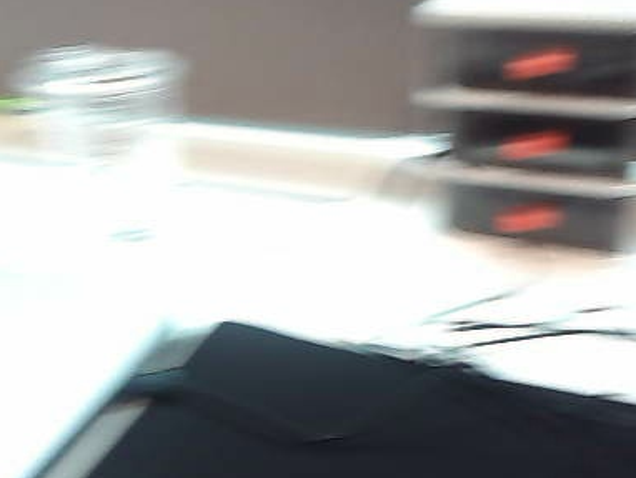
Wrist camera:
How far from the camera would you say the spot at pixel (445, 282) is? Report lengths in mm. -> around 482 mm
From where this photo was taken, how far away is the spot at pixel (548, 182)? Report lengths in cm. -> around 48.8 cm
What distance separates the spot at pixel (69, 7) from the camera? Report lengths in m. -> around 0.756 m
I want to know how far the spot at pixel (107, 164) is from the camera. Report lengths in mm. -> around 490 mm
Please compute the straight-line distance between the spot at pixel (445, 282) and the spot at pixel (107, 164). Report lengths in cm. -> around 23.0 cm
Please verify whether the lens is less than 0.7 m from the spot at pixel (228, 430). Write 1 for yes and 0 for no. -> 1
